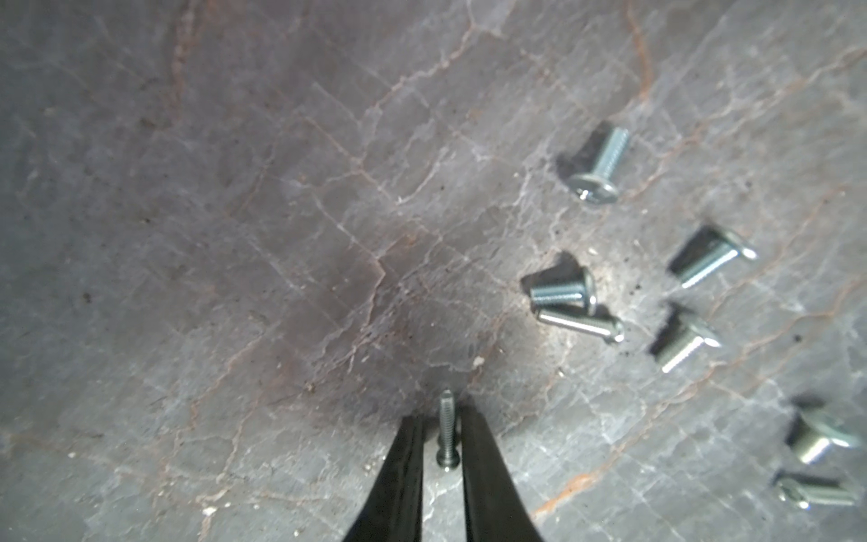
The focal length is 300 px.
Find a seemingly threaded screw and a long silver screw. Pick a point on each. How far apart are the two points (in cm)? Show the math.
Seemingly threaded screw: pixel (606, 328), depth ≈ 8.1 cm
Long silver screw: pixel (447, 456), depth ≈ 9.5 cm
Difference in the image plane ≈ 5.9 cm
Depth difference = 9.5 - 8.1 = 1.4 cm
Distance = √(difference in the image plane² + depth difference²) = √(5.9² + 1.4²) = 6.1 cm
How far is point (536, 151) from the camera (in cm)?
7.4
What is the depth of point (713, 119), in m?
0.072
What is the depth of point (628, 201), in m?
0.077
